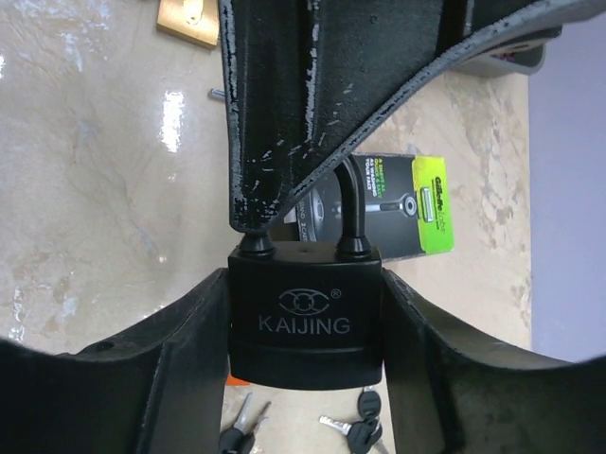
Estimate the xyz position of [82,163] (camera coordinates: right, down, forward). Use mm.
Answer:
(-171, -52, 277)

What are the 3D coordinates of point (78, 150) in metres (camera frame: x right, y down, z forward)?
(-0.174, -0.061, 0.276)

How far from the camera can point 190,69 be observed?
1.065 feet

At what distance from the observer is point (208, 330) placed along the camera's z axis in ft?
0.33

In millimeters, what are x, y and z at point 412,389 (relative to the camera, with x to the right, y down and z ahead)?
(26, 40, 93)

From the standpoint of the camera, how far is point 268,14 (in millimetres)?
98

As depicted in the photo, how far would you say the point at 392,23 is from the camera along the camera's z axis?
97mm

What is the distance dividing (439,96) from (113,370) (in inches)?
21.03

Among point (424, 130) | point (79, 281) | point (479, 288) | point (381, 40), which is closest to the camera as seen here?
point (381, 40)

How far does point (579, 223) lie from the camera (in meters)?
0.55

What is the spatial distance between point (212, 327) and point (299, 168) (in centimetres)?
5.3

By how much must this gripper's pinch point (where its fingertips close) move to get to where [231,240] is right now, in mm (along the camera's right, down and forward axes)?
(-69, -11, 186)

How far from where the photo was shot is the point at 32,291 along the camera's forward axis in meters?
0.26

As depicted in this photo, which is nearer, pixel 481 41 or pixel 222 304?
pixel 481 41

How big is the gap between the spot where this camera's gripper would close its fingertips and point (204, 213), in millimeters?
200

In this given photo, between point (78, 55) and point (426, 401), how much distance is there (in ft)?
1.09

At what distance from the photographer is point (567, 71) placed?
0.58m

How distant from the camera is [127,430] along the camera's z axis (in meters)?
0.06

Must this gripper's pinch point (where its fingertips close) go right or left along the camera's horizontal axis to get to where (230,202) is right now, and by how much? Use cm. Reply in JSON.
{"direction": "left", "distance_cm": 2.4}

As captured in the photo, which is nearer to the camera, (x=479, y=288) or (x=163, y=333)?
(x=163, y=333)

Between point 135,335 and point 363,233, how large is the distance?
0.243 ft

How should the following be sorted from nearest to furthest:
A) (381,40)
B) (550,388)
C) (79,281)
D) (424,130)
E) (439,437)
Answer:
(550,388), (439,437), (381,40), (79,281), (424,130)

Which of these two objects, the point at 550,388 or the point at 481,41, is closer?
the point at 550,388

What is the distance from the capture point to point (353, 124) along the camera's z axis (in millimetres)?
107

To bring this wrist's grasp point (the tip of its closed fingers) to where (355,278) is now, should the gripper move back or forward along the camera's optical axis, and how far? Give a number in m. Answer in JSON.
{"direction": "back", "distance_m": 0.030}

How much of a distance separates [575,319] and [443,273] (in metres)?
0.24

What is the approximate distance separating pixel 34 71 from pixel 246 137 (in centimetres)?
25.3
